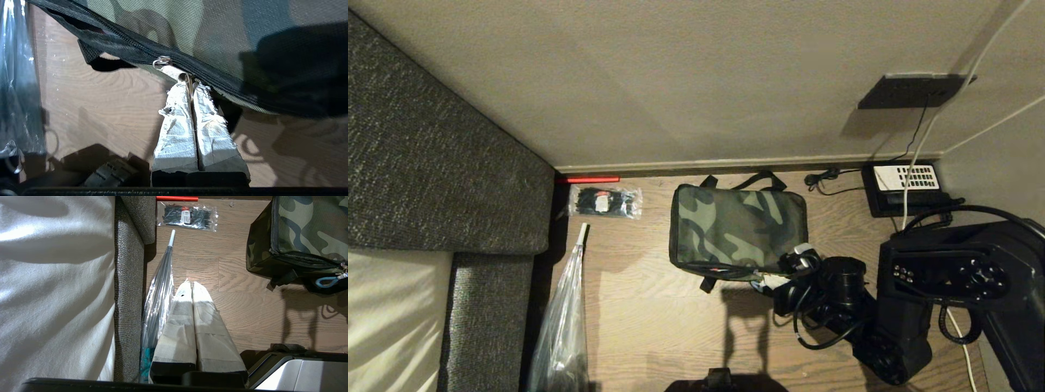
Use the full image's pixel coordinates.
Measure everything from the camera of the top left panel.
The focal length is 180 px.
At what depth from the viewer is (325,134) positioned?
0.756 feet

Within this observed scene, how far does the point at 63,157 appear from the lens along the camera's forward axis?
0.497m

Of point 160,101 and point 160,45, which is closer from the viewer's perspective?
point 160,45

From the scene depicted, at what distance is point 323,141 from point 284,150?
49mm

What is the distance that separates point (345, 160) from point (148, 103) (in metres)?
0.311

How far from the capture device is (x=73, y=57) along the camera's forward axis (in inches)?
16.02

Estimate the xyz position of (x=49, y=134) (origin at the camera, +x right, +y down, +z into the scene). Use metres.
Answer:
(-0.375, 0.105, 0.507)

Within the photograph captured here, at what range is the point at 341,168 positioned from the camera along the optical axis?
23.0cm

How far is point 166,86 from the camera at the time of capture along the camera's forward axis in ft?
1.043

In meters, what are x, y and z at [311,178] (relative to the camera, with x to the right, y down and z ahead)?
(0.196, 0.116, 0.246)

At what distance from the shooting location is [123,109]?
0.369 m

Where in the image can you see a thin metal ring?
(189, 84)

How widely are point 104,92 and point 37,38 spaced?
0.258m

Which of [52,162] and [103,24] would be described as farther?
[52,162]

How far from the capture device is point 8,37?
426 mm

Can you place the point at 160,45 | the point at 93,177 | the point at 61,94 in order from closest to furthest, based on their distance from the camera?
the point at 160,45 → the point at 93,177 → the point at 61,94

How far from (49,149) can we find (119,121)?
1.037 ft

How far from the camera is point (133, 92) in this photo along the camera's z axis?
13.85 inches
